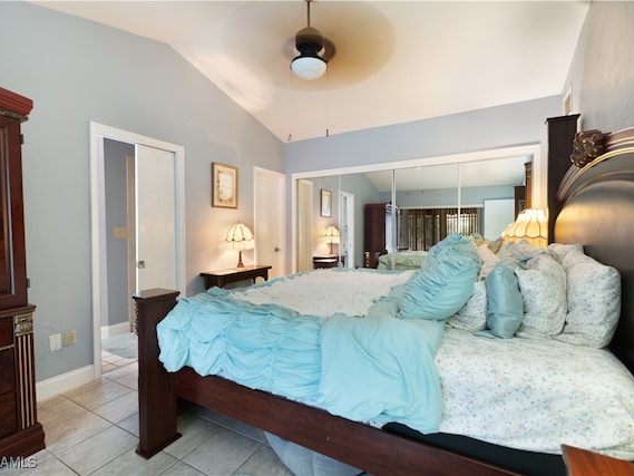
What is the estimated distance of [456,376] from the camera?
44.5 inches

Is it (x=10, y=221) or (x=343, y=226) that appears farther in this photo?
(x=343, y=226)

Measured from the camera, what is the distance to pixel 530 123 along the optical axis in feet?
10.8

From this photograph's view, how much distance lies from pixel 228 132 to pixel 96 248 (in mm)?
2152

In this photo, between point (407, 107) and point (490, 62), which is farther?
point (407, 107)

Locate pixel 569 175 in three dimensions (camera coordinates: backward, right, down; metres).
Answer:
(-2.05, 1.72, -0.42)

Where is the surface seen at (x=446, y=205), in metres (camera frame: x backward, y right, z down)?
(-3.92, 1.69, -0.42)

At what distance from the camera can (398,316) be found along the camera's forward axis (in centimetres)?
148

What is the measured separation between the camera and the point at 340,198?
4.67m

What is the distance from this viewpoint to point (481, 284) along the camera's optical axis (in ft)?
4.57

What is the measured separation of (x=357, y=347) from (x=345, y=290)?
3.68 feet

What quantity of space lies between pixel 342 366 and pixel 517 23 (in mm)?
2900

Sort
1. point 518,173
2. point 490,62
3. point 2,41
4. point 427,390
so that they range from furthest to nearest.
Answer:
point 518,173 → point 490,62 → point 2,41 → point 427,390

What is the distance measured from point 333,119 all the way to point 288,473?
387 cm

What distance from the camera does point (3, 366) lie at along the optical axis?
1.59 m

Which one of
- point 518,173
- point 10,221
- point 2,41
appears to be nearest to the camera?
point 10,221

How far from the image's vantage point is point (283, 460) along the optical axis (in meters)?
1.55

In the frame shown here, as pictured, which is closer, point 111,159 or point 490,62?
point 490,62

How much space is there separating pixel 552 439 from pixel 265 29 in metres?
3.37

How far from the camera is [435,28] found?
2515mm

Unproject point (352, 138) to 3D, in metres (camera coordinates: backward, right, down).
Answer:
(-4.37, 0.52, -1.44)

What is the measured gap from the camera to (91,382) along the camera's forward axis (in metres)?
2.50

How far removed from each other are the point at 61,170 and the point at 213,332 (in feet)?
6.56
